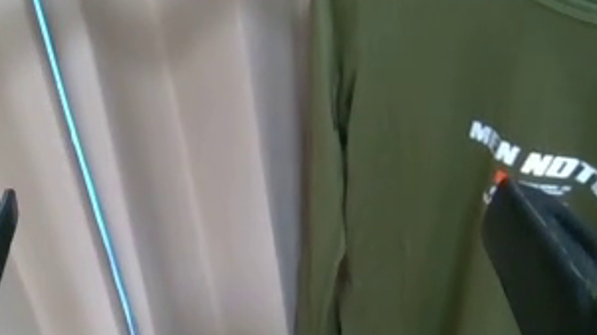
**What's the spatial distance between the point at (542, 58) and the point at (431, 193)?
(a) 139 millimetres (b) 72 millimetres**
a

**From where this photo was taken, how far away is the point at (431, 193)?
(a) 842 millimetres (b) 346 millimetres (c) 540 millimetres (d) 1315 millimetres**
c

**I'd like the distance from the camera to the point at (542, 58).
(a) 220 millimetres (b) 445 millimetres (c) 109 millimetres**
b

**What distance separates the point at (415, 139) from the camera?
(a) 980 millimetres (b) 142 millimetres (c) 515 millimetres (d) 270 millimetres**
c

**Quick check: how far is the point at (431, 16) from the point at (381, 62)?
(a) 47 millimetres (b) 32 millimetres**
a

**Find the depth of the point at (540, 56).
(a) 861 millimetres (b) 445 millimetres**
b

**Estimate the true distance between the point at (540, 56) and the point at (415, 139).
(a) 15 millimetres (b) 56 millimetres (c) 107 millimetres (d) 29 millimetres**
c

